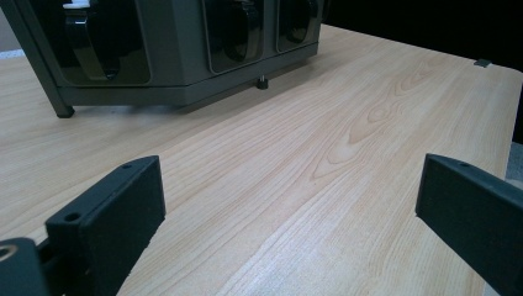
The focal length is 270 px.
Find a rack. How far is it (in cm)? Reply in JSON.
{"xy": [178, 67], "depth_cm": 27.1}
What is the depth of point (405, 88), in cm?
44.3
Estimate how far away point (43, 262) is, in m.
0.058
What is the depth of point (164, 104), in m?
0.295
